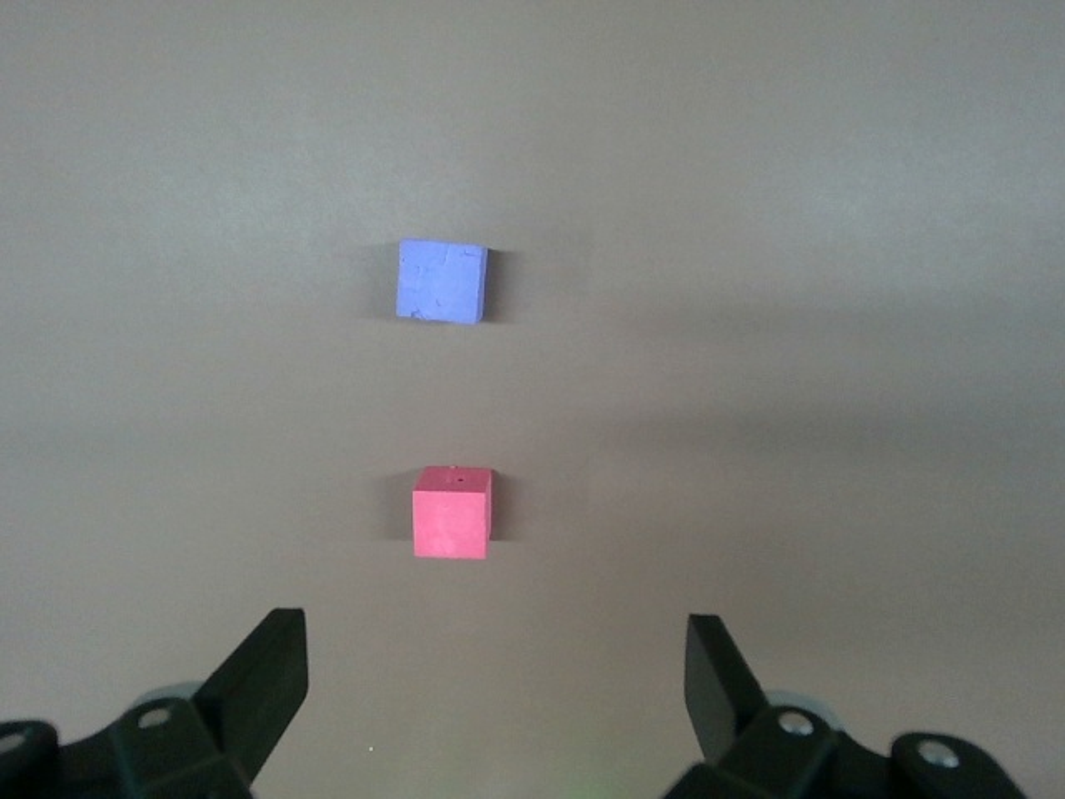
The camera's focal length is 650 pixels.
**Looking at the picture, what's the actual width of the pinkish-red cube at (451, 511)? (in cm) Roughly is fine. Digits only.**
7

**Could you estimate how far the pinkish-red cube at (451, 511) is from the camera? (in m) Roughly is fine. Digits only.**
0.53

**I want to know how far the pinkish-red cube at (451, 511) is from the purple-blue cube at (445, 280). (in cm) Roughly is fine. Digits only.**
19

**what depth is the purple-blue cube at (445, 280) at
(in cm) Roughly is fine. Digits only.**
49

